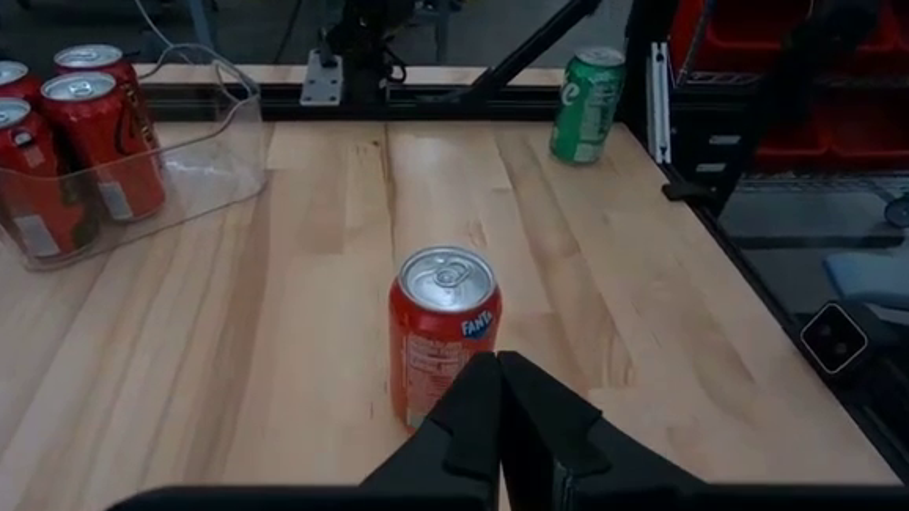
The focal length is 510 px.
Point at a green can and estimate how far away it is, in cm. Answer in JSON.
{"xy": [595, 69], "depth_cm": 55.1}
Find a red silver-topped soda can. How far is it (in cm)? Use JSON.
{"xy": [82, 57], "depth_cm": 46.3}
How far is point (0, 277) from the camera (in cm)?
43.5
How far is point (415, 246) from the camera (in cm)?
49.4
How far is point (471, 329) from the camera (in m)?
0.262
